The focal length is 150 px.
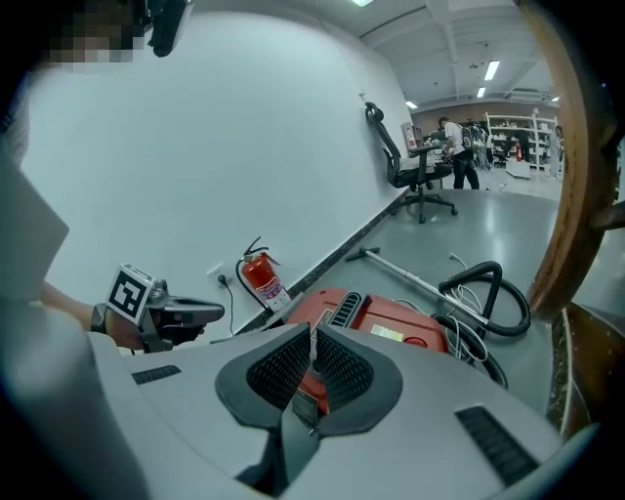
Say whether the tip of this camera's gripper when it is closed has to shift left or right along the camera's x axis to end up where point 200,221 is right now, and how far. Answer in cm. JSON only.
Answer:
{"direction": "left", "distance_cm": 49.5}

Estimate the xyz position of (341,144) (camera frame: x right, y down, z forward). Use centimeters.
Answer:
(20.2, -81.1, 97.6)

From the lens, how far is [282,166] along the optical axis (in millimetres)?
743

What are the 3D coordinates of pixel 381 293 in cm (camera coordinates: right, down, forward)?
(35.6, 23.0, 73.7)

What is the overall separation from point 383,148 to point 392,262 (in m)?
1.145

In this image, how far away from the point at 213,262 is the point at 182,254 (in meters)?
0.146

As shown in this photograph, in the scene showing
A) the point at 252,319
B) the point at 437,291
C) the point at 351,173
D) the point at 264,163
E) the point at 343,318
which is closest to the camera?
the point at 343,318

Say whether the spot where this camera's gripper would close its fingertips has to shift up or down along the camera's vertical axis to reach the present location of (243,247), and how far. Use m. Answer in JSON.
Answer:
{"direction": "up", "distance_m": 0.068}

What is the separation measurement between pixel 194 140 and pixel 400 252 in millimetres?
1339

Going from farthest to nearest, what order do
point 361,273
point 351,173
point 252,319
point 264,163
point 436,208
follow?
point 436,208
point 351,173
point 361,273
point 252,319
point 264,163

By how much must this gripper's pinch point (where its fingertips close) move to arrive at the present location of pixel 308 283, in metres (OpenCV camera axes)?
(-0.037, 0.169, 0.868)

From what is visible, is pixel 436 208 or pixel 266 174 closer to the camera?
pixel 266 174

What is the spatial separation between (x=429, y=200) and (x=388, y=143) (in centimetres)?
69.6

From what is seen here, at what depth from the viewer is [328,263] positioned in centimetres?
106.3

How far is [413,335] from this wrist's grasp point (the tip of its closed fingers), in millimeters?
178

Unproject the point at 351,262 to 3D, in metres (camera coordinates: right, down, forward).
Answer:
(0.265, 0.085, 1.060)

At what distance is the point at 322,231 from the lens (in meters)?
0.999

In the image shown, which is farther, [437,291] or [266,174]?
[266,174]

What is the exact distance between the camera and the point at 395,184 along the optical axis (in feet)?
4.058

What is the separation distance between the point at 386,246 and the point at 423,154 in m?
0.800

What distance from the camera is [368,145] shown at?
118.6 centimetres

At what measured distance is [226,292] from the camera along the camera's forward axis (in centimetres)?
66.5

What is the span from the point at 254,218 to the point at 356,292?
0.645 meters

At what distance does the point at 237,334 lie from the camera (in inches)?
28.16

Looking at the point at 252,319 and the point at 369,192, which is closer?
the point at 252,319

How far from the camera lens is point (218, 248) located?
619mm

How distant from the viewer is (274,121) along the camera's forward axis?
2.141 ft
